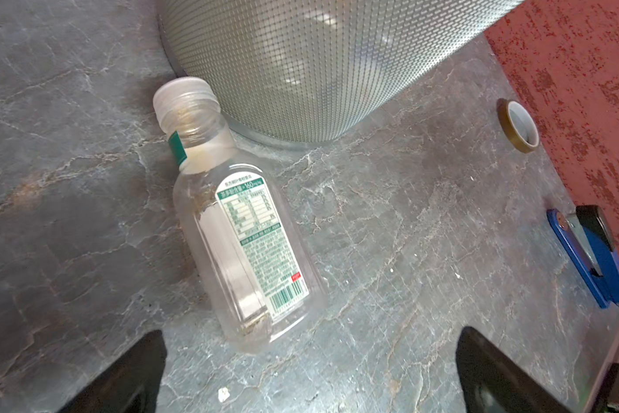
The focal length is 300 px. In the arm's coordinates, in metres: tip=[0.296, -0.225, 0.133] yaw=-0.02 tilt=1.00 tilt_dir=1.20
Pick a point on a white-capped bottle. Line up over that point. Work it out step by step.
White-capped bottle: at (262, 281)
Going straight down, the gripper lands at: (221, 340)
Gap right in the image: about 0.006 m
Gap up in the image: about 0.027 m
Image right, in the arm's axes = (cos(yaw), sin(yaw)) = (cos(-0.02), sin(-0.02)) = (1.000, -0.020)
Image up, in the arm's axes = (-sin(yaw), cos(yaw)) = (0.020, 1.000)
Move = gap right * image right + gap up * image up = 0.006 * (1.000, -0.020) + 0.027 * (0.020, 1.000) = (0.007, 0.027) m
Target = tip + move = (0.296, -0.225) + (0.007, 0.027) = (0.303, -0.198) m
Distance to move = sqrt(0.007^2 + 0.027^2) = 0.028 m
Lined up before the move (within 0.02 m)? 0.028 >= 0.02, so no
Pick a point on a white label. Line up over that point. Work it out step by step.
White label: at (245, 199)
Going straight down, the gripper lands at: (221, 340)
Gap right in the image: about -0.006 m, after correcting for the viewing angle (in raw pixels, the point is right of the landing spot)
Gap up in the image: about 0.069 m
Image right, in the arm's axes = (cos(yaw), sin(yaw)) = (cos(-0.02), sin(-0.02)) = (1.000, -0.020)
Image up, in the arm's axes = (-sin(yaw), cos(yaw)) = (0.020, 1.000)
Move = gap right * image right + gap up * image up = -0.006 * (1.000, -0.020) + 0.069 * (0.020, 1.000) = (-0.005, 0.069) m
Target = tip + move = (0.296, -0.225) + (-0.005, 0.069) = (0.291, -0.156) m
Distance to move = sqrt((-0.005)^2 + 0.069^2) = 0.069 m
Lined up before the move (within 0.02 m)? 0.069 >= 0.02, so no
